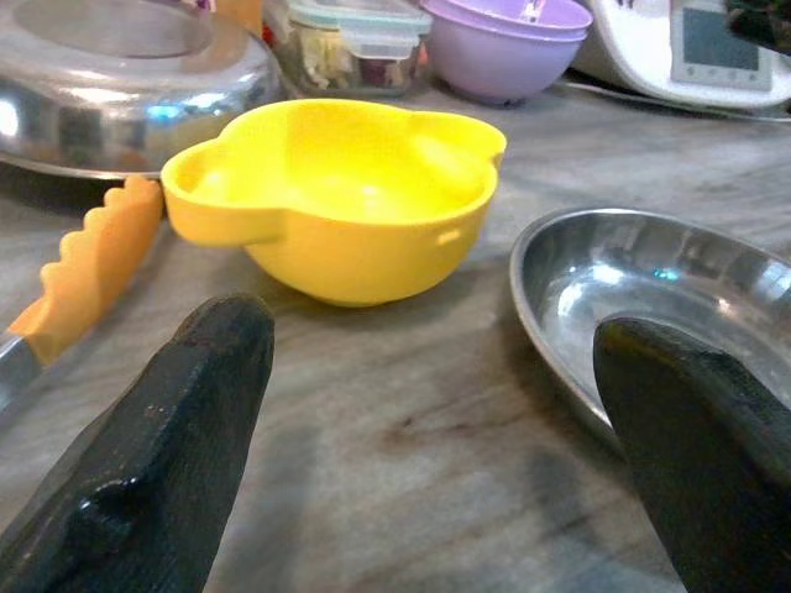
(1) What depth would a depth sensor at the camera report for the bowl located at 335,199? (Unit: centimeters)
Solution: 23.6 centimeters
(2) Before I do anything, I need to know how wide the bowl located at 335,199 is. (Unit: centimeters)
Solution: 10.9 centimeters
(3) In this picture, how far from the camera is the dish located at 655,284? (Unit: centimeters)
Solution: 22.2 centimeters
